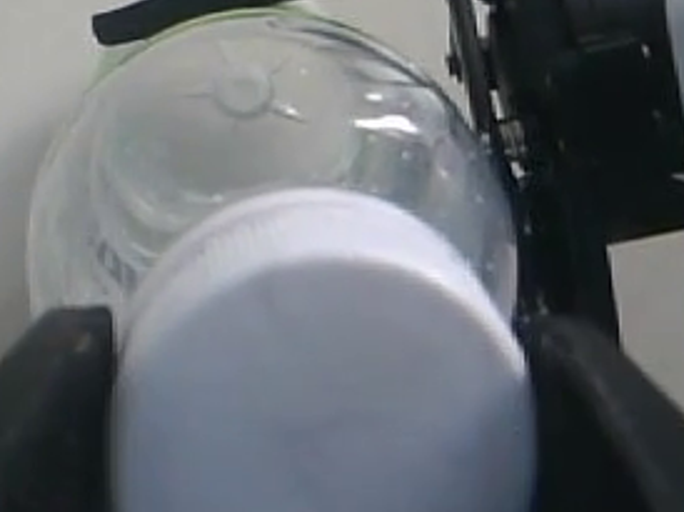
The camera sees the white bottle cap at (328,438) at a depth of 10.4 centimeters.
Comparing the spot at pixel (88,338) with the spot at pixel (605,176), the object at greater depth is the spot at pixel (605,176).
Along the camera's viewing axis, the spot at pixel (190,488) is 10.4 centimeters out.
